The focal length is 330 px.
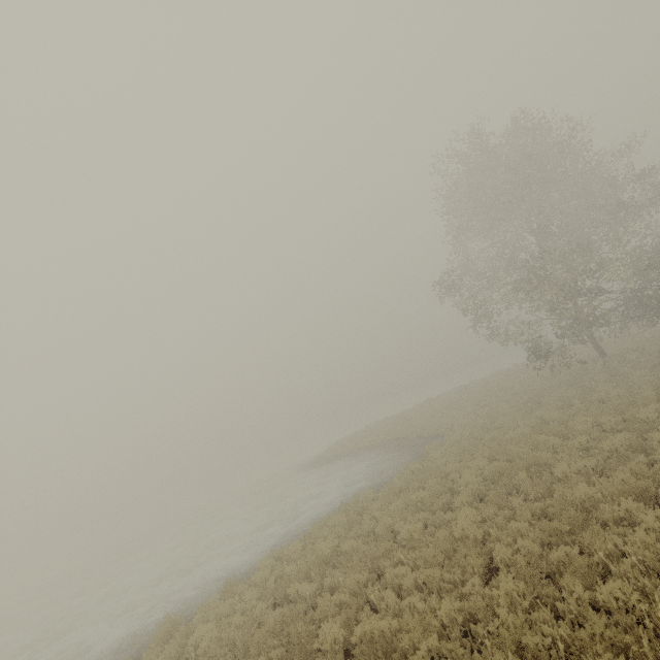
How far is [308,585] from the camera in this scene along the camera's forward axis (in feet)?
28.1

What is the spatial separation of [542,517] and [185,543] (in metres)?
20.7

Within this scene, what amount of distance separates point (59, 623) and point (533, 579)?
2067 centimetres

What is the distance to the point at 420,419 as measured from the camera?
27797mm

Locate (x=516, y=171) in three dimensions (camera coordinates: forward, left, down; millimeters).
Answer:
(19688, -11105, -9444)

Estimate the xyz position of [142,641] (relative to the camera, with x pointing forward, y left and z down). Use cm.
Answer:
(1024, 581, 968)

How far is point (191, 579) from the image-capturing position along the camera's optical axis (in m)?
14.1

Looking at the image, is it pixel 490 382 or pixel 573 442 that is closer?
pixel 573 442

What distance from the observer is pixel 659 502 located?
6.83 metres

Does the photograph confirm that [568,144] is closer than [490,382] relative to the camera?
Yes

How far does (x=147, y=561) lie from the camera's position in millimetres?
19812

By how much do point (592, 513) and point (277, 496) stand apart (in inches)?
769

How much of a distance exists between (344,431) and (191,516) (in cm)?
2459

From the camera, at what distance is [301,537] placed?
41.3ft

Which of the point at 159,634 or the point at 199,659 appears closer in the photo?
the point at 199,659

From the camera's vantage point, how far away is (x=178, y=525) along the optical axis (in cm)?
2667

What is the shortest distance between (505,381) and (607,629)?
98.1 feet

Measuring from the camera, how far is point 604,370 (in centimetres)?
1869

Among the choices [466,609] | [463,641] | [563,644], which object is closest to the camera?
[563,644]

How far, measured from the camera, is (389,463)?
19.8 m

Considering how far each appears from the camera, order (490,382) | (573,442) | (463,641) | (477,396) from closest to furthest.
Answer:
1. (463,641)
2. (573,442)
3. (477,396)
4. (490,382)

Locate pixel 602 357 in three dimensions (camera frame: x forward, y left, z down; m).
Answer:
(22.12, -18.29, 1.83)
